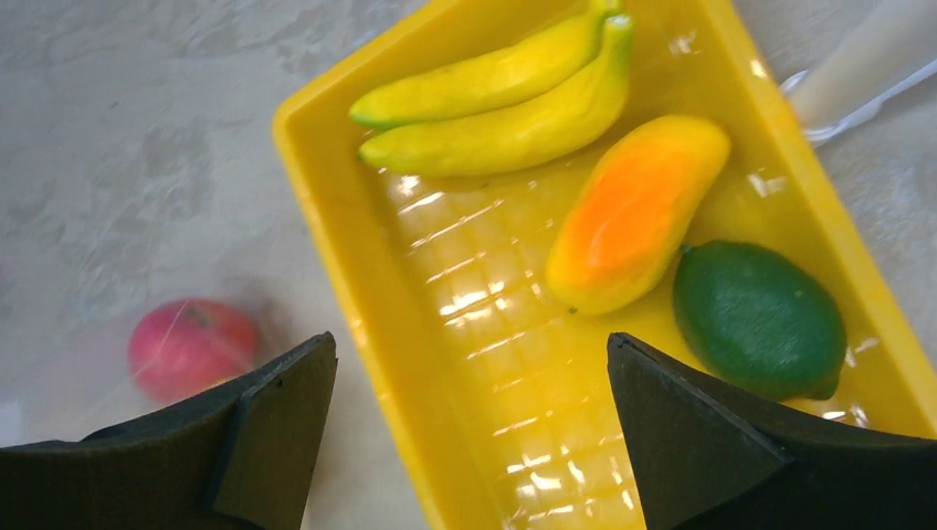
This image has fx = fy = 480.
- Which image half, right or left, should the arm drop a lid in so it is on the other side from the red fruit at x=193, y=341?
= right
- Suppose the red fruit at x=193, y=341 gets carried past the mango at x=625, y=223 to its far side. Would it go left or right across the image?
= right
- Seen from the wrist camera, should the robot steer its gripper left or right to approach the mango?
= right
